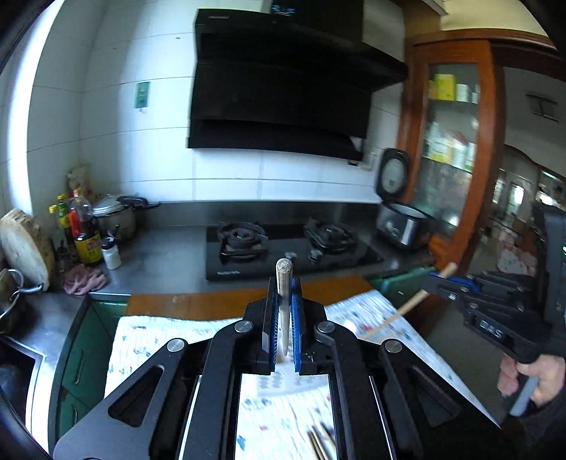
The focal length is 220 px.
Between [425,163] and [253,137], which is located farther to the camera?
[425,163]

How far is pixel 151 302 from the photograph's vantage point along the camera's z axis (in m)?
0.510

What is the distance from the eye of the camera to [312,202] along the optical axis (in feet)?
3.877

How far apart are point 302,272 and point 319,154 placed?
23.63 inches

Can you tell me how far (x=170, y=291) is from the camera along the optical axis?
586 millimetres

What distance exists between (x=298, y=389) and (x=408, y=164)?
1249mm

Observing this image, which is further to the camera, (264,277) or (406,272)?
(406,272)

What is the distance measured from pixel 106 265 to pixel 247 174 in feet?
2.519

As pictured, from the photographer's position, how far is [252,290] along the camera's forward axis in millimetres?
644

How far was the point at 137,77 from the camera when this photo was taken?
649 millimetres

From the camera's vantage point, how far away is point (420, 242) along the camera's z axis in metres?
0.980

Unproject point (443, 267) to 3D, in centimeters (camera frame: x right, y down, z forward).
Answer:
(85.7, 20.9, 94.3)

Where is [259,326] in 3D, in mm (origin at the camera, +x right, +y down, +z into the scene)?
(-11, 41, 84)

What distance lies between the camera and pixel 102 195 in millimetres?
749

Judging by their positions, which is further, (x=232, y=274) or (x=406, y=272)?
(x=406, y=272)

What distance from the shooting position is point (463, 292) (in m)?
0.136

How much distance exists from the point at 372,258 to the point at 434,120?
0.929 metres
